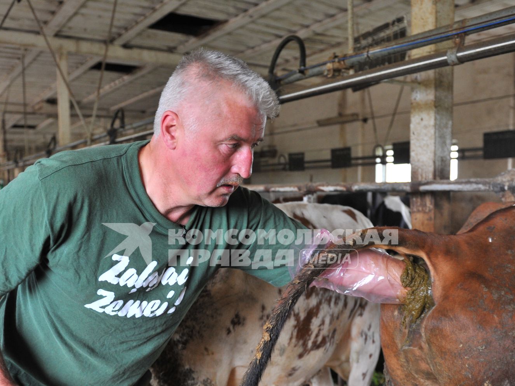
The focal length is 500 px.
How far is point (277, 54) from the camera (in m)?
3.225
